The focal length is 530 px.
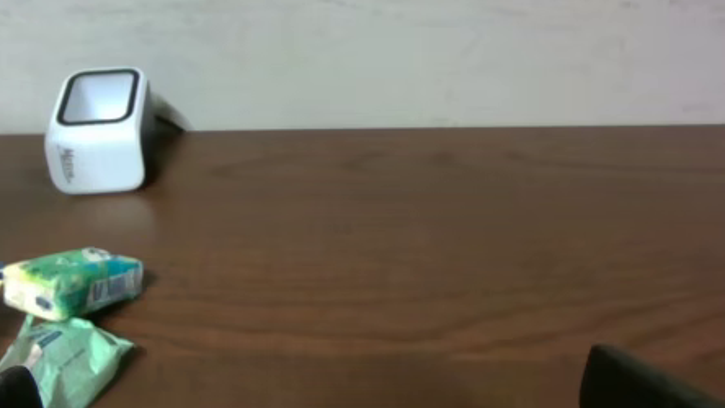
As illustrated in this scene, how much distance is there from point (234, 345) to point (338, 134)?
1.058 feet

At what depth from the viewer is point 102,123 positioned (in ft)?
1.481

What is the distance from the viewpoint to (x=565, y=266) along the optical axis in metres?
0.400

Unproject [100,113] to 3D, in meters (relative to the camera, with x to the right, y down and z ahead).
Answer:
(-0.242, -0.084, 0.465)

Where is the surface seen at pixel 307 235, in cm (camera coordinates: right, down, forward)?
(-4.5, 2.6, 42.6)

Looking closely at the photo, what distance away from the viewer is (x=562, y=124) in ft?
1.996

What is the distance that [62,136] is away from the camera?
0.440m

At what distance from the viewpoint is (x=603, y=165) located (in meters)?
0.540

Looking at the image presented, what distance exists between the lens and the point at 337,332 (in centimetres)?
33.5

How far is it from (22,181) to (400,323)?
15.91 inches

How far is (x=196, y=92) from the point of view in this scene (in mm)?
571

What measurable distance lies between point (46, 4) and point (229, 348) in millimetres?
432

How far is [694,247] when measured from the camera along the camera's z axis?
16.75 inches

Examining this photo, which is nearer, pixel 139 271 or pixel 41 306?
pixel 41 306

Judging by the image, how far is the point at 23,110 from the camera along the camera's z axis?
573mm

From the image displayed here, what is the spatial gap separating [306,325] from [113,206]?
234mm

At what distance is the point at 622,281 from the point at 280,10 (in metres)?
0.388

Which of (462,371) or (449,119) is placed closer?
(462,371)

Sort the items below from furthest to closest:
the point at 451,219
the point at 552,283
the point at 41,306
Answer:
the point at 451,219 → the point at 552,283 → the point at 41,306

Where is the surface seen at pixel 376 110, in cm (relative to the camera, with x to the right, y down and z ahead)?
(1.3, -10.3, 58.9)

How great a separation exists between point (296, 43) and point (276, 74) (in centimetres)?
3.9

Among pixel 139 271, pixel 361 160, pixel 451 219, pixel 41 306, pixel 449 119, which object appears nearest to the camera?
pixel 41 306

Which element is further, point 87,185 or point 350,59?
point 350,59
